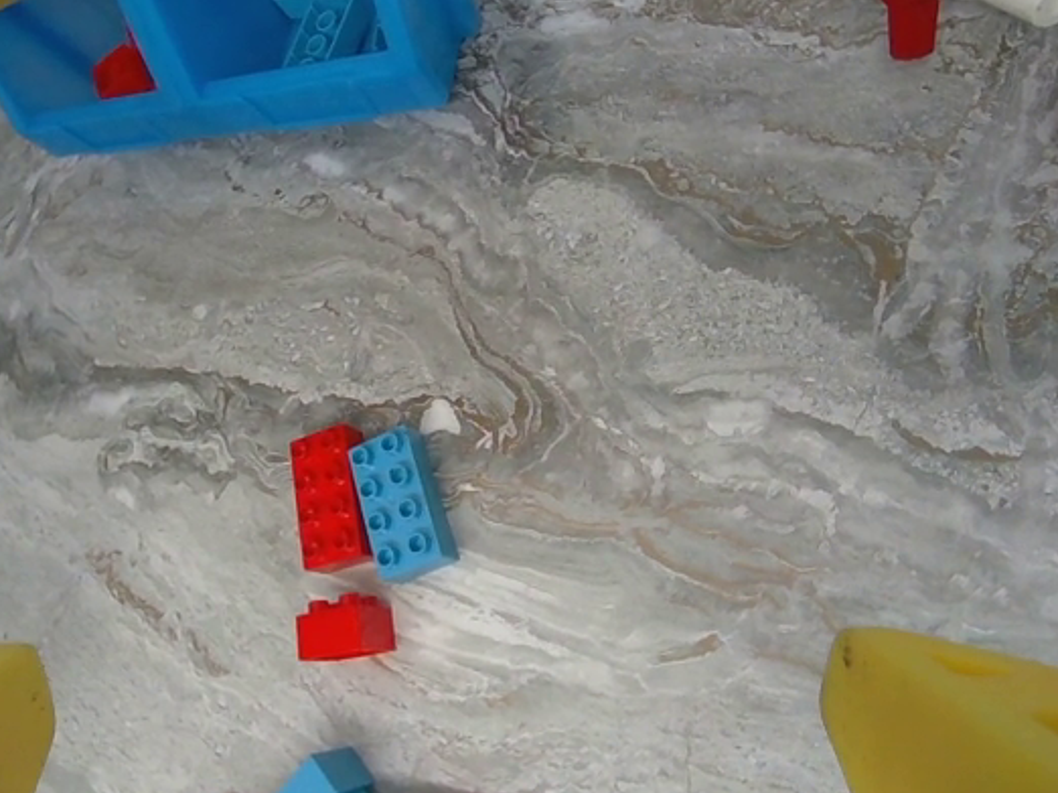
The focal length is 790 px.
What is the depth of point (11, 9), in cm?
50.1
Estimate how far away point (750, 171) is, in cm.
34.7
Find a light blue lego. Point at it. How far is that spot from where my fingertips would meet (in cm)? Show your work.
Where the fingertips would meet: pixel (437, 674), depth: about 9.3 cm
Light blue lego: pixel (410, 534), depth: about 34.1 cm
Forward = object depth - fingertip depth = 34.1 - 9.3 = 24.8 cm
Right of the fingertips: about -0.9 cm
Down from the fingertips: about 3.4 cm
Distance = sqrt(forward^2 + right^2 + down^2) = sqrt(24.8^2 + (-0.9)^2 + 3.4^2) = 25.0 cm
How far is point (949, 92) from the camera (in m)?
0.32
